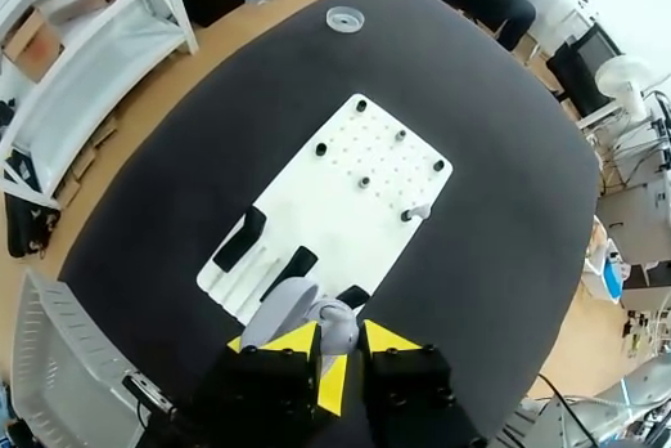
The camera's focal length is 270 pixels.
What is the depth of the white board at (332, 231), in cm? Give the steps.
Real size ~ 16.0 cm
Edges: (272, 180), (385, 276)
Size in the image = sqrt((385 - 272)**2 + (276 - 180)**2) = 148 px
Depth = focal length * real size / size in the image = 270 * 16.0 / 148 = 29.2 cm
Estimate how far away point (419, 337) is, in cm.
28.9
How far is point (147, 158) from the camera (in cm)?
26.6
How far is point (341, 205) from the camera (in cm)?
29.3
